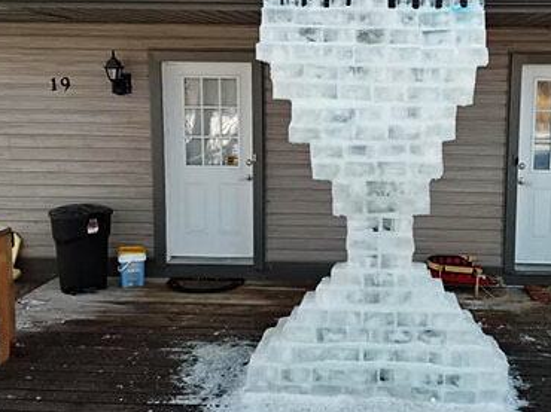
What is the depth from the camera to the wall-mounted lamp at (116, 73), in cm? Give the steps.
Opposite edges: (111, 50), (127, 95)
True size across the view ~ 41.3 cm
Size in pixels = sqrt((127 - 111)**2 + (95 - 50)**2) = 48 px
Focal length ~ 650 px
Depth = focal length * true size / size in pixels = 650 * 41.3 / 48 = 559.3 cm
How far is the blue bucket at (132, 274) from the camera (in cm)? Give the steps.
Opposite edges: (132, 261), (132, 288)
True size across the view ~ 23.3 cm
Size in pixels = 288 - 261 = 27 px
Depth = focal length * true size / size in pixels = 650 * 23.3 / 27 = 560.9 cm
